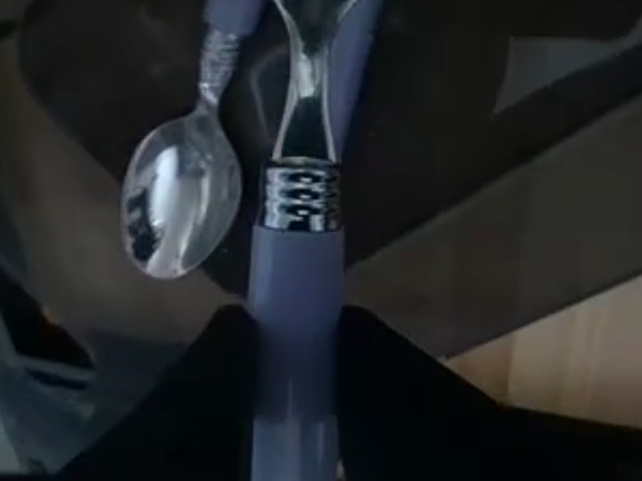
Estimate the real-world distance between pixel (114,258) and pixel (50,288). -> approximately 1.5 in
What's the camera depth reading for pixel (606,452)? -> approximately 8.4 in
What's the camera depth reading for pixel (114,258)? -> approximately 9.4 in
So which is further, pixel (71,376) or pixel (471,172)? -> pixel (71,376)
